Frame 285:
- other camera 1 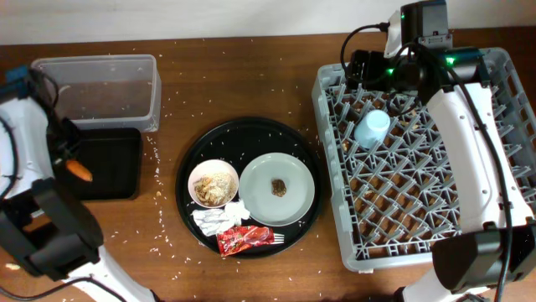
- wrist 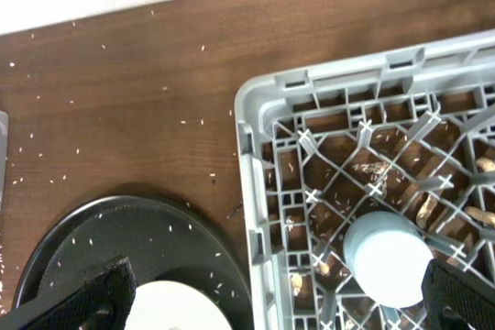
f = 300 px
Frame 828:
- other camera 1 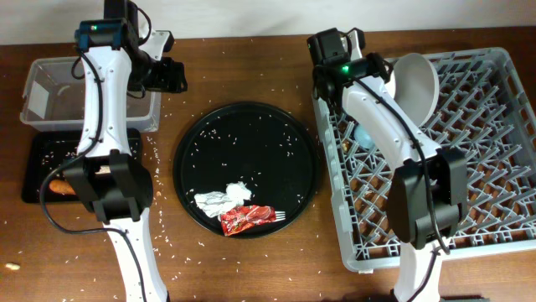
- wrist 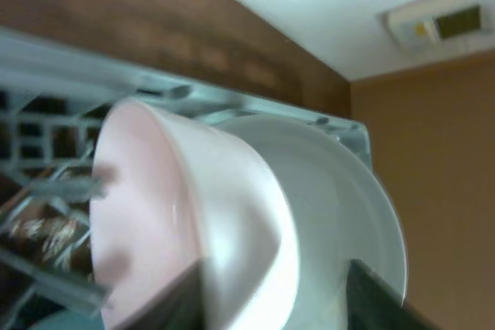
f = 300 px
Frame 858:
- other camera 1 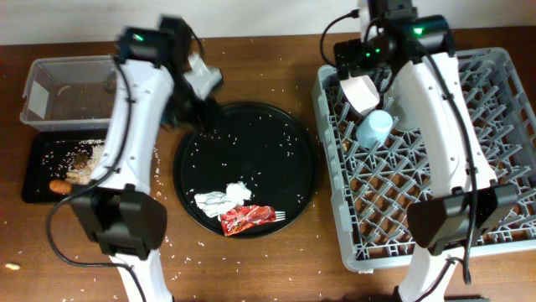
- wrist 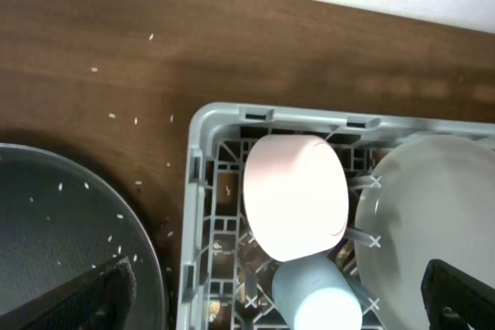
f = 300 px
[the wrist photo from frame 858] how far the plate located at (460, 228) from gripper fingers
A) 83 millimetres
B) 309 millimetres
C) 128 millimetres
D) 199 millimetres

D

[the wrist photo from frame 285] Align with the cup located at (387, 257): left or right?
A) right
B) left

A

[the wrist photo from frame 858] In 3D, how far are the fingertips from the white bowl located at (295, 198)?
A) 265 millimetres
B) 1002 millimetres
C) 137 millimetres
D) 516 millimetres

C

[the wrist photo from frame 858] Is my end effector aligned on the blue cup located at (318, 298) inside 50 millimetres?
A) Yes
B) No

B

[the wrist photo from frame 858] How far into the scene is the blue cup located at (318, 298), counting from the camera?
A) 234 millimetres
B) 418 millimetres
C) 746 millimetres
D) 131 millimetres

A

